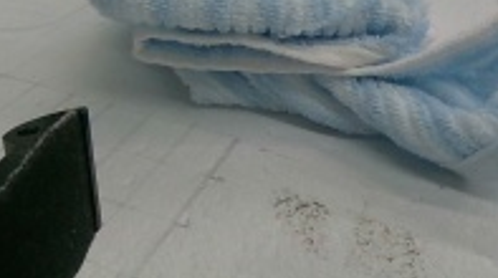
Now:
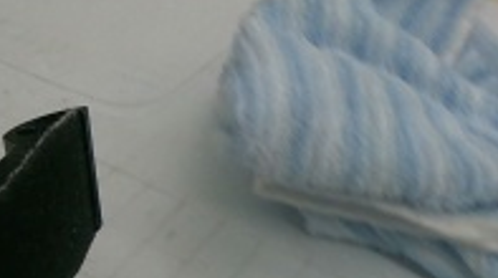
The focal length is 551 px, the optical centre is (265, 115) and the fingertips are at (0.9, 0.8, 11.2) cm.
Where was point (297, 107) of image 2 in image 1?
out of view
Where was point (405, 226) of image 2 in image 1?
[273, 63]
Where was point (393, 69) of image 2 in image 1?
out of view
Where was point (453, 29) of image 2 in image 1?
out of view
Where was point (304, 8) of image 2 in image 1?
out of view
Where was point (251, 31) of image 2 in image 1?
out of view
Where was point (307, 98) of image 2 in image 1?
out of view
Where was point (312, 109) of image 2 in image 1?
out of view
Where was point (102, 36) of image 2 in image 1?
out of view
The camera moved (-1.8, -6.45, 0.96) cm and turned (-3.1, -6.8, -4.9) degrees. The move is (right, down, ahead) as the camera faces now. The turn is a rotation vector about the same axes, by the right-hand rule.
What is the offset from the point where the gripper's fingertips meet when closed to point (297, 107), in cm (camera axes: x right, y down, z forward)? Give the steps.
In image 1: out of view, so can't triangulate
Depth ≈ 18.2 cm
Right of the camera = (x - centre x) * depth / focal length = (297 - 265) * 18.2 / 551 = 1.1 cm
Down from the camera = (y - centre y) * depth / focal length = (107 - 115) * 18.2 / 551 = -0.3 cm
From the fingertips = (right, down, depth) - fingertips = (1.1, -0.3, 18.2) - (0.9, 0.8, 11.2) = (0.2, -1.1, 7.0) cm
Between the fingers? no
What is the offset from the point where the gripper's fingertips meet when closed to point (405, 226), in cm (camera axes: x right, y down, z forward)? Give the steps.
In image 1: (273, 63)
Lens distortion: small
Corrected for the turn = (273, 63) rotated by (3.1, 6.8, 4.9) degrees = (345, 36)
Disparity in y = 36 - 226 = -190 px
Pixels from centre = 36 - 115 = -79 px
Depth = (focal length * move down - pixels from centre * move ahead) / disparity = (551 * (-6.45) - (-79) * 0.96) / (-190) = (-3553.95 - (-75.84)) / (-190) = -3478.11 / (-190) = 18.3 cm
Right of the camera = (x - centre x) * depth / focal length = (405 - 265) * 18.3 / 551 = 4.6 cm
Down from the camera = (y - centre y) * depth / focal length = (226 - 115) * 18.3 / 551 = 3.7 cm
From the fingertips = (right, down, depth) - fingertips = (4.6, 3.7, 18.3) - (0.9, 0.8, 11.2) = (3.7, 2.9, 7.1) cm
Between the fingers? no
